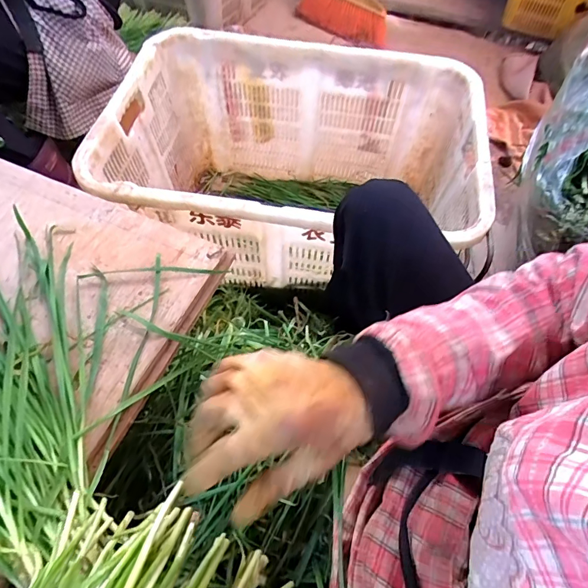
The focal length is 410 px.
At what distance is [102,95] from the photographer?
2.931ft

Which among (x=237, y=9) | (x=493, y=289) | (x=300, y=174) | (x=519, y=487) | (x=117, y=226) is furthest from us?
(x=237, y=9)

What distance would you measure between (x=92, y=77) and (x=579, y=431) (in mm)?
1018

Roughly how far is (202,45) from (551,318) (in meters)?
0.846

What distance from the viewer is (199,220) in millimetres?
677

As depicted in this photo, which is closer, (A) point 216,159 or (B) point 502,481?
(B) point 502,481

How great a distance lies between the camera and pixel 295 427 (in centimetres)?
23.8

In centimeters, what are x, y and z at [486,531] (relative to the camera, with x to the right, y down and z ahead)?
(11.2, 13.9, 23.7)

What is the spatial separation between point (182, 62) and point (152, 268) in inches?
23.57

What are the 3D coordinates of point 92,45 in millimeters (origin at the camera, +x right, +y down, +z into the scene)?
(-415, -512, 838)

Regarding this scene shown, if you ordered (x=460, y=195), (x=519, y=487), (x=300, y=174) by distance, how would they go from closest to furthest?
(x=519, y=487)
(x=460, y=195)
(x=300, y=174)

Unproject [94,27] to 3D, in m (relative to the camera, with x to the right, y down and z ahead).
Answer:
(-0.409, -0.547, 0.833)

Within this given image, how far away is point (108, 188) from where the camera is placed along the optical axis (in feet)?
2.040

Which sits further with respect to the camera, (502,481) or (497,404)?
(497,404)

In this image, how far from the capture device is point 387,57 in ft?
2.606

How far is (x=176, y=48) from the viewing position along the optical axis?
2.788 ft

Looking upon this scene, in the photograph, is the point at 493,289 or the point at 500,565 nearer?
the point at 500,565

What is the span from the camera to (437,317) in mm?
325

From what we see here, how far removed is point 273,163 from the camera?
3.518 ft

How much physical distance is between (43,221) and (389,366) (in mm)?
502

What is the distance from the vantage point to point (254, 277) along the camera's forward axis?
811 millimetres

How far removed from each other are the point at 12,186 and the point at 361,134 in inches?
28.06

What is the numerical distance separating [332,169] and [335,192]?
63mm
